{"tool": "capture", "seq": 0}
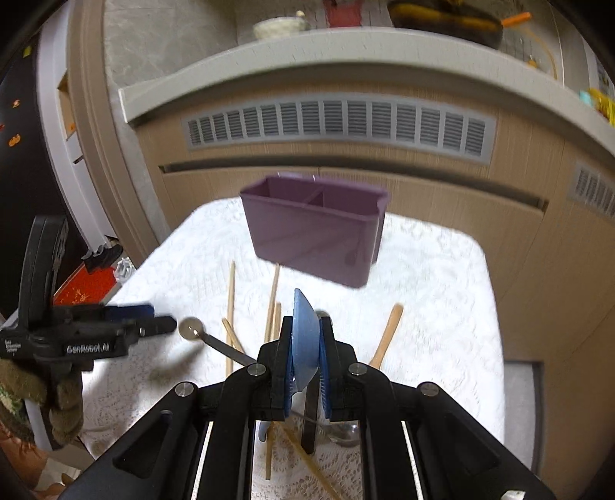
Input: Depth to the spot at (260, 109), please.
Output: 0.344 m
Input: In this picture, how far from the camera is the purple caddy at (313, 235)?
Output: 0.273 m
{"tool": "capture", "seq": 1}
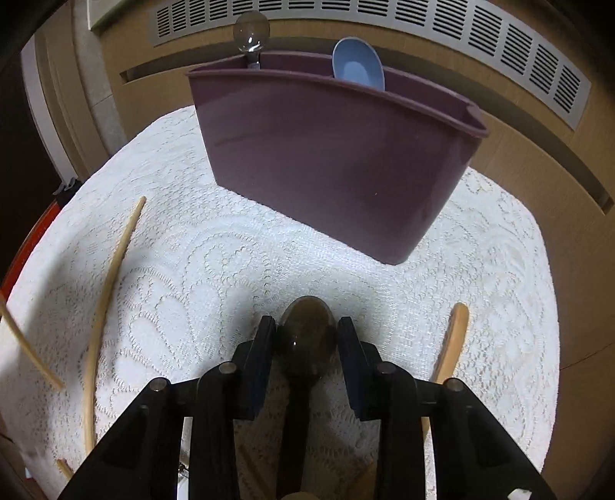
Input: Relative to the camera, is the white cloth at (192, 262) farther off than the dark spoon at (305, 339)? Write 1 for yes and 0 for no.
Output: 1
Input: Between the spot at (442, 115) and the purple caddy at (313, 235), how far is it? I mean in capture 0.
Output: 0.262 m
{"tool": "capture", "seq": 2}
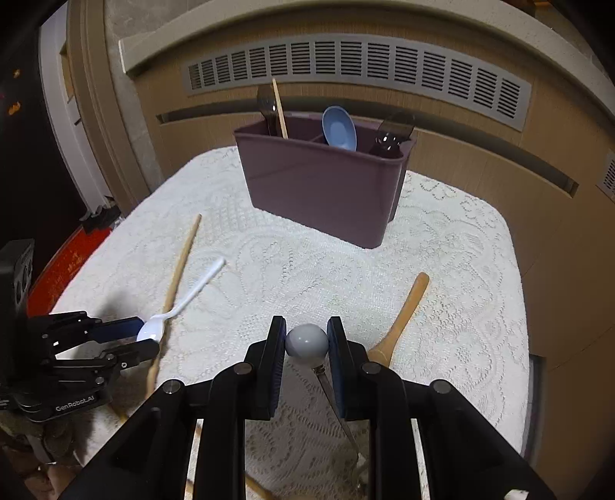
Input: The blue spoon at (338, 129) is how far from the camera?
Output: 0.226 m
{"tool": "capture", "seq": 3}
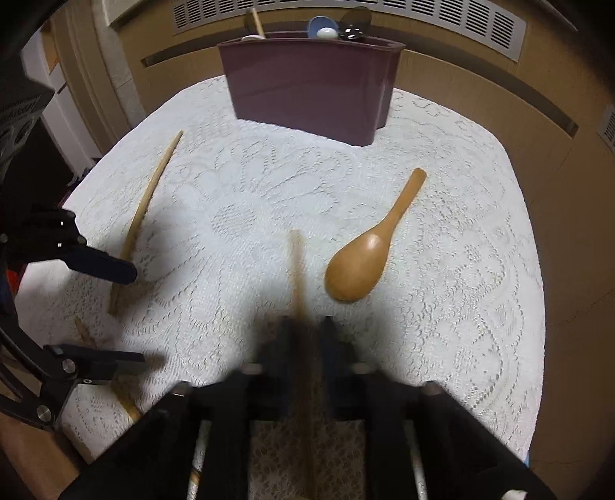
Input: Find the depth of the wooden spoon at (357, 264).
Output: 0.134 m
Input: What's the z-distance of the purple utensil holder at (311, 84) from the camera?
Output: 0.172 m
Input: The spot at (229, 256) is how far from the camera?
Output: 0.150 m
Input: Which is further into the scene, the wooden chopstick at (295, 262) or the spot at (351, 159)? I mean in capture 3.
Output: The spot at (351, 159)
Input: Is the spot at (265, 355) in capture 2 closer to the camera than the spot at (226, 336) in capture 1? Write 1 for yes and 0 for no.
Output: 1
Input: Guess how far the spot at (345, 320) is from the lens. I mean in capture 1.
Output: 0.116 m
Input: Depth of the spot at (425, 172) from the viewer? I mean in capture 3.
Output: 0.187 m
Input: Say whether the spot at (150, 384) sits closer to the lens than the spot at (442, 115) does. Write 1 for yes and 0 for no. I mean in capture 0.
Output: 1
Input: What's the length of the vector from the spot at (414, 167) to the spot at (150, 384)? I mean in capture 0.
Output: 0.479 m
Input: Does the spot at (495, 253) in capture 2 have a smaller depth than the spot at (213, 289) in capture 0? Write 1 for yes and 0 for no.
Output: 1
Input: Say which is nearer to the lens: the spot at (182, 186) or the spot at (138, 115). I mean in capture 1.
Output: The spot at (182, 186)
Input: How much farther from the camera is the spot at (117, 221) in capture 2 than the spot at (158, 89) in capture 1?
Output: 0.780 m
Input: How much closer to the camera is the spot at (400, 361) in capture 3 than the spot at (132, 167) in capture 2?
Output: 0.340 m
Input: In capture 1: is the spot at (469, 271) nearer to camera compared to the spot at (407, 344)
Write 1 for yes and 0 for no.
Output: 0
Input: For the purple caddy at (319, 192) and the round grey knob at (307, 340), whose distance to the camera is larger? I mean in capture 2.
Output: The purple caddy
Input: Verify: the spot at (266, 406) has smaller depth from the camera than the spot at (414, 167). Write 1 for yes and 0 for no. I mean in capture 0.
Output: 1
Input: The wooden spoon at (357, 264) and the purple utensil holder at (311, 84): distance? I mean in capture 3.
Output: 0.168 m
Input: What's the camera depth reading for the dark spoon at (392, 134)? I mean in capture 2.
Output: 0.198 m
